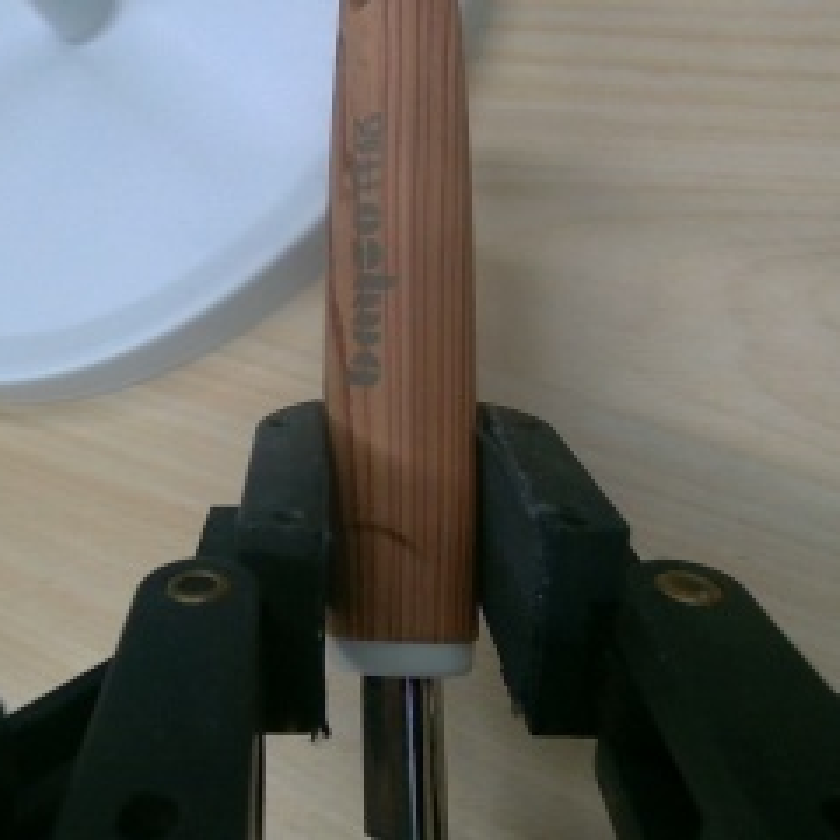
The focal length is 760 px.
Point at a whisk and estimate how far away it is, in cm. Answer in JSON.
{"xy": [397, 316], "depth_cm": 8.5}
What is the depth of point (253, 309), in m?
0.159
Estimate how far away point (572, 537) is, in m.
0.071
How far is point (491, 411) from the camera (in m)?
0.096
